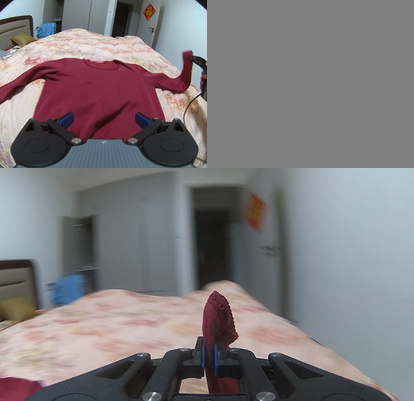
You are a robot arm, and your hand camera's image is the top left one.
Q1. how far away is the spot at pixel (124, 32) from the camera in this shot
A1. 147.5 inches.

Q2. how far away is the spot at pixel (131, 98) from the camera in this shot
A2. 10.9 inches.

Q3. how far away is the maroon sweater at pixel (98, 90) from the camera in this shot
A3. 10.9 inches.

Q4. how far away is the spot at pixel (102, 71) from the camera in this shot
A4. 15.4 inches.

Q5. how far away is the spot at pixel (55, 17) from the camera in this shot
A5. 85.8 inches.

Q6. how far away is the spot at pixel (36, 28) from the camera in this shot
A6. 61.8 inches.

